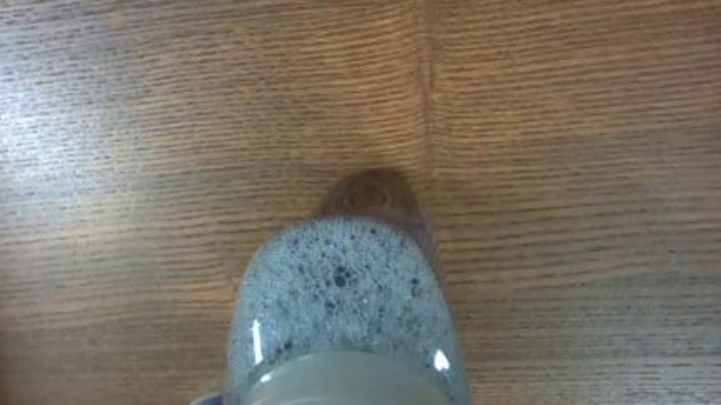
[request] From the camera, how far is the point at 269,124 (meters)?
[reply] About 0.19 m.
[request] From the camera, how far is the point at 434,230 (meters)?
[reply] About 0.19 m.
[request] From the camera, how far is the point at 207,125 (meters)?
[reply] About 0.19 m.
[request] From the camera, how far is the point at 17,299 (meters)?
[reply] About 0.21 m.
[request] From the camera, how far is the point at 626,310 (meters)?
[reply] About 0.19 m.
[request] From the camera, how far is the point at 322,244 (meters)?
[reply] About 0.10 m.
